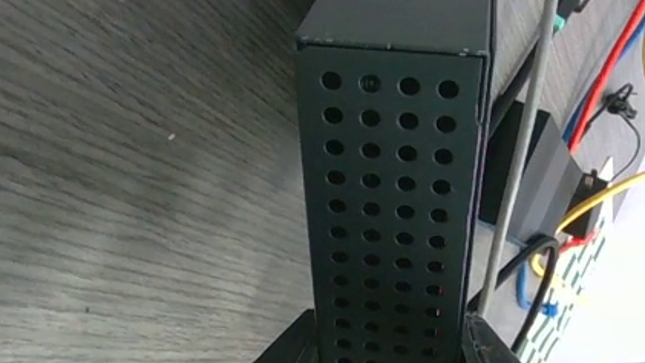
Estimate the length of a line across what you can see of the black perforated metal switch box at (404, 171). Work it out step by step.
Actual size ≈ 2.6 cm
Edges: (304, 164), (475, 176)
Apparent size = √((475 - 304)² + (176 - 164)²) = 171 px
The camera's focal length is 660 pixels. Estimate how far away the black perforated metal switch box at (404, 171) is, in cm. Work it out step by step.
Distance from the camera = focal length · actual size / apparent size = 660 · 2.6 / 171 = 10.0 cm
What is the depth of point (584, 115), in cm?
48.0
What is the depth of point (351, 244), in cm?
10.9
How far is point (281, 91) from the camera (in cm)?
19.5
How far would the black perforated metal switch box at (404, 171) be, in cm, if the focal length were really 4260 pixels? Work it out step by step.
Distance from the camera = focal length · actual size / apparent size = 4260 · 2.6 / 171 = 64.8 cm
